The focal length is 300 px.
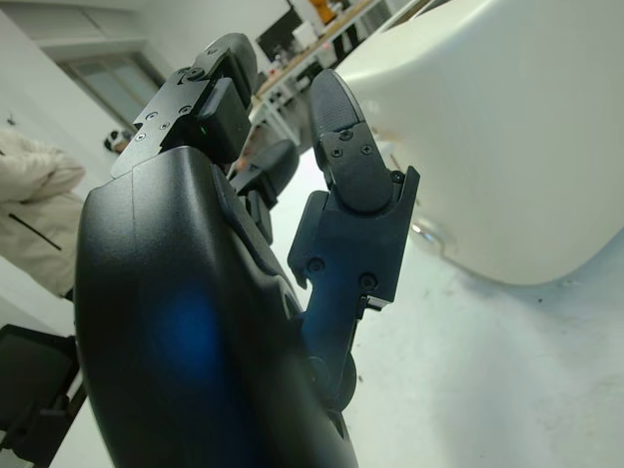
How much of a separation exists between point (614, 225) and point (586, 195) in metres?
0.04

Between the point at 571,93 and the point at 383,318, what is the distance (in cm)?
19.1

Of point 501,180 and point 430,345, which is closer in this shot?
point 501,180

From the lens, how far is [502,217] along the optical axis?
0.545 feet

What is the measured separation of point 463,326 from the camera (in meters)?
0.21

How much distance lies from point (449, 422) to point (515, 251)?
10.9 centimetres

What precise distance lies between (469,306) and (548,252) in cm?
6.4

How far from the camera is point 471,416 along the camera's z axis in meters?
0.17

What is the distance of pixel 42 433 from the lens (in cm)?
80.2

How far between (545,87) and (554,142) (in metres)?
0.03

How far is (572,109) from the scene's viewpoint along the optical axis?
5.33 inches

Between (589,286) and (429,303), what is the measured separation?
0.10m

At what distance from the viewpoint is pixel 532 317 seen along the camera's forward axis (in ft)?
0.62

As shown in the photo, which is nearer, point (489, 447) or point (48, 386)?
point (489, 447)

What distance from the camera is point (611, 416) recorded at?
139mm

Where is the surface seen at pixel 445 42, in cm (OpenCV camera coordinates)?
(5.3, -7.6, 11.6)

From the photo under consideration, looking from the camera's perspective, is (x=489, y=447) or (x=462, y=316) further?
(x=462, y=316)

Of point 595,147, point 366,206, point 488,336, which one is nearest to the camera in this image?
point 366,206

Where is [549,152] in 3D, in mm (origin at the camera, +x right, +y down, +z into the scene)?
(115, -40, 144)

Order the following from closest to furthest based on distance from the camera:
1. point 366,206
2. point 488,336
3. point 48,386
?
point 366,206 < point 488,336 < point 48,386

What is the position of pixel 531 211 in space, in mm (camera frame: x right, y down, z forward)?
(118, -12, 161)

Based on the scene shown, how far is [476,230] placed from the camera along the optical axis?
18.2 cm

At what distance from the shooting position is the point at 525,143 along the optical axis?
14.1 centimetres
